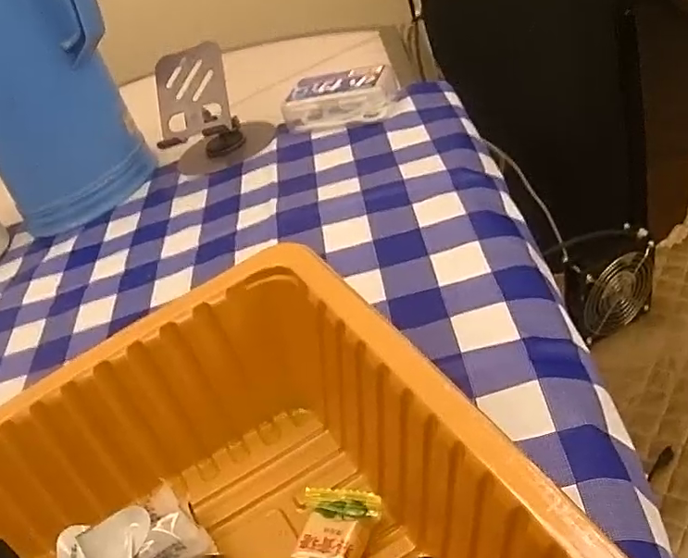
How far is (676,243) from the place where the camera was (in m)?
0.83

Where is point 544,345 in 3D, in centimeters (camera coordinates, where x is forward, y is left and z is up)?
(30.6, -9.1, -2.8)

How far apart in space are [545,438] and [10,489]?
0.757 feet

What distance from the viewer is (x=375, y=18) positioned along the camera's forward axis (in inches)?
46.50

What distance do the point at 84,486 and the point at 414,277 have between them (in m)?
0.20

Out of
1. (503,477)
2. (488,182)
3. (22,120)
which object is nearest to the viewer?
(503,477)

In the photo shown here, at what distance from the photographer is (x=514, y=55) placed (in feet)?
2.97

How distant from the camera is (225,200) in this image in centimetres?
50.2

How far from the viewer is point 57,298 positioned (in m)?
0.47

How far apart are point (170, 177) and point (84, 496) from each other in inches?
13.56

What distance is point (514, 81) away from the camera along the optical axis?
0.93 meters

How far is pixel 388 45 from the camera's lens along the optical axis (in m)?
0.69

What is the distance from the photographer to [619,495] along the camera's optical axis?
23.8cm

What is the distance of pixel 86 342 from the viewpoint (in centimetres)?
41.1

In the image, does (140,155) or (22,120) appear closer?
(22,120)

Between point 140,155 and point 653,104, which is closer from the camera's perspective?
point 140,155

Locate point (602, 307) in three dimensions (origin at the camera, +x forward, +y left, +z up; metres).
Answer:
(0.719, -0.280, -0.024)

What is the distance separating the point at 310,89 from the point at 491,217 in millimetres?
229

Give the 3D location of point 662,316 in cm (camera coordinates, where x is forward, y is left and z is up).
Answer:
(74.3, -36.7, -3.1)

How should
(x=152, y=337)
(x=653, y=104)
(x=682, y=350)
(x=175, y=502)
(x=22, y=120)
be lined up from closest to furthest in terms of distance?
1. (x=175, y=502)
2. (x=152, y=337)
3. (x=22, y=120)
4. (x=682, y=350)
5. (x=653, y=104)

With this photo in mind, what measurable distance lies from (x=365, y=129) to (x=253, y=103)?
0.17 metres

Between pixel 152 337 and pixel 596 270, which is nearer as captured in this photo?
pixel 152 337

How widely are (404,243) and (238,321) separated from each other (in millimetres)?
133
